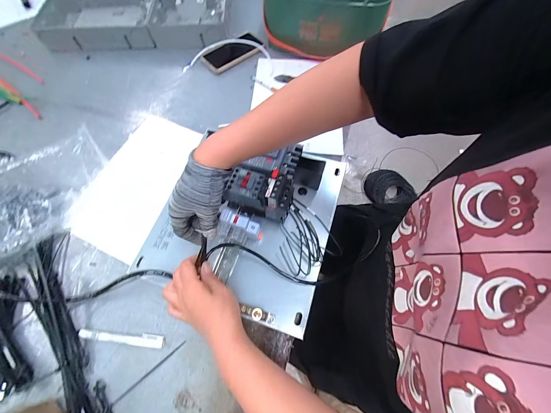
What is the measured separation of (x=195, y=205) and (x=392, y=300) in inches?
10.75

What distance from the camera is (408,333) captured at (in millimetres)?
261

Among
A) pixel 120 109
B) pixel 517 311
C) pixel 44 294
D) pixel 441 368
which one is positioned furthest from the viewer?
pixel 120 109

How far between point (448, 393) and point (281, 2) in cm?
69.5

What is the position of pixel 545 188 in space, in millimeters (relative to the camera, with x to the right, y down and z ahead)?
(166, -11, 148)

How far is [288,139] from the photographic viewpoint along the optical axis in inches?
12.14

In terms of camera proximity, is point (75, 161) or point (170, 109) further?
point (170, 109)

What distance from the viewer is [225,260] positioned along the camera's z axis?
409 millimetres

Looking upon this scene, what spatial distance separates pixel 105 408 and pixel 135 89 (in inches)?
25.08

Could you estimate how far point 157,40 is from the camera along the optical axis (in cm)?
62.6

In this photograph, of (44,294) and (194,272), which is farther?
(44,294)

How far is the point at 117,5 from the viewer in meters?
0.683

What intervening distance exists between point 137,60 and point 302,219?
0.623m

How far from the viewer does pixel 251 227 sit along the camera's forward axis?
0.389 metres

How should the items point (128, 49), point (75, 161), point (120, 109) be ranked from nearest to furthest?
point (75, 161)
point (120, 109)
point (128, 49)

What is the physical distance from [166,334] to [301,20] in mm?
708

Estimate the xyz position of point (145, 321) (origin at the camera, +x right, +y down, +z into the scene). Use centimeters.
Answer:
(-21.0, 18.5, 38.7)

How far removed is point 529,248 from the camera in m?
0.150

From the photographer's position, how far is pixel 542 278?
0.460ft

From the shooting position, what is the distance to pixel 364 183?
117.1 cm

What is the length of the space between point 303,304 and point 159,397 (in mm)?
244

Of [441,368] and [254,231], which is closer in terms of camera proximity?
[441,368]

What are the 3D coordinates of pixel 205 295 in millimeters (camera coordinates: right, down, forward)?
(-95, 120, 324)
